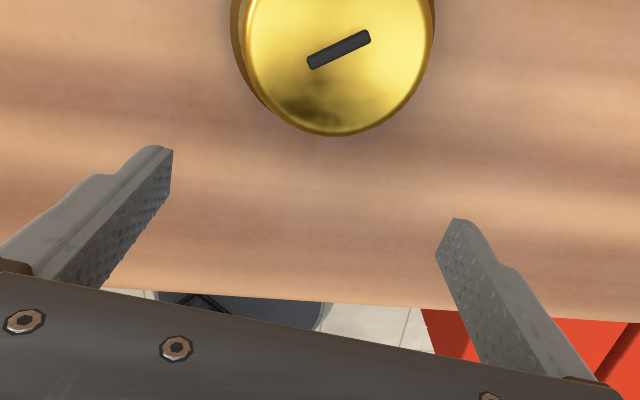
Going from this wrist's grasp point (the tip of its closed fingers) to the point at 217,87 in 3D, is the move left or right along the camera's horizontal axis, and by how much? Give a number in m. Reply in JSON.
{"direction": "left", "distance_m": 0.042}

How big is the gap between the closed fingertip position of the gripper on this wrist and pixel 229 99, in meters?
0.06

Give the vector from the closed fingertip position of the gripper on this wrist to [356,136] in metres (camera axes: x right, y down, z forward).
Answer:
(0.020, -0.032, 0.026)

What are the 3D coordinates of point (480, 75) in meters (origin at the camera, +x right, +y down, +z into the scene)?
(0.069, -0.054, 0.166)

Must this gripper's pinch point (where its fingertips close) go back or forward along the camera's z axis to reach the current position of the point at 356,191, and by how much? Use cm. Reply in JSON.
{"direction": "forward", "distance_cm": 4.0}

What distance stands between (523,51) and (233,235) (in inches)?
6.32

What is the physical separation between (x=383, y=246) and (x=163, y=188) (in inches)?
4.69

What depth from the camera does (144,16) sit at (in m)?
0.15

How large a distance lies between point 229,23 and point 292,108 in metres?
0.06

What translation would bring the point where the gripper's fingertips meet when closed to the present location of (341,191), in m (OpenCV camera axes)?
(0.013, -0.007, 0.040)

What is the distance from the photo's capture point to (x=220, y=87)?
0.17 meters

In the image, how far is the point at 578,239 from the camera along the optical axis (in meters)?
0.21

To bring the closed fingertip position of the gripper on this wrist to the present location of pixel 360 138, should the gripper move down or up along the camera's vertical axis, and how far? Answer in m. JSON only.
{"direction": "up", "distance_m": 0.031}

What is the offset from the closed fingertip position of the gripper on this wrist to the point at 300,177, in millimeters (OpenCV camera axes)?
(-7, -13, 36)

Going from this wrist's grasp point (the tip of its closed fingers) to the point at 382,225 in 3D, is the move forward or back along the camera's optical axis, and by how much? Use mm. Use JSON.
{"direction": "forward", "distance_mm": 50}

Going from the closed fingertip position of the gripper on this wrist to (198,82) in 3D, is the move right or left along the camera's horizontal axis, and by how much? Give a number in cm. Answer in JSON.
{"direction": "left", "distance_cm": 5.0}

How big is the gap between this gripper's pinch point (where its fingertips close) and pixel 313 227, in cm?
5.1

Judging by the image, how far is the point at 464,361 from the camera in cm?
6.9

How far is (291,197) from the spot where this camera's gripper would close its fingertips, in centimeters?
4.3

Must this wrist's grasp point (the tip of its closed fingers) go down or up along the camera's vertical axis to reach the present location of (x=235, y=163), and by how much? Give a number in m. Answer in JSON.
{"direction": "up", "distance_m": 0.020}
